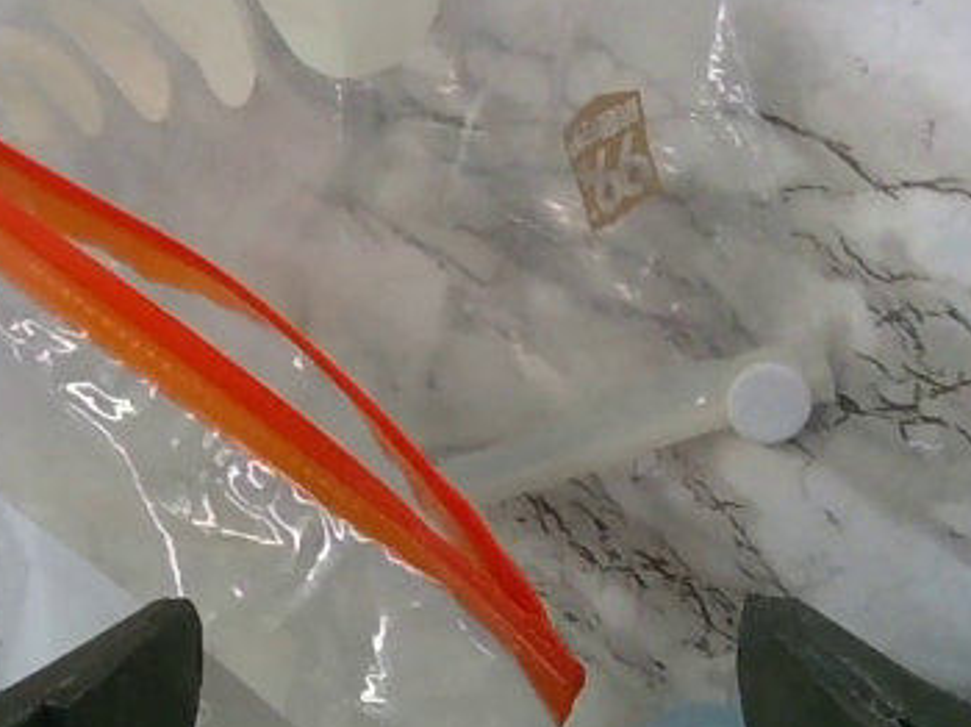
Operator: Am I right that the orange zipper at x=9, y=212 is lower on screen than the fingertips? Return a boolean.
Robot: false
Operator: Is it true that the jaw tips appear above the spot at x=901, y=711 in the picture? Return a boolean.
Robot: true
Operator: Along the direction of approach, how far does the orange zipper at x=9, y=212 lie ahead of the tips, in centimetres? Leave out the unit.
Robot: 6.1
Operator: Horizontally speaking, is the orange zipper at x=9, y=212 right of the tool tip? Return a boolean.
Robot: false
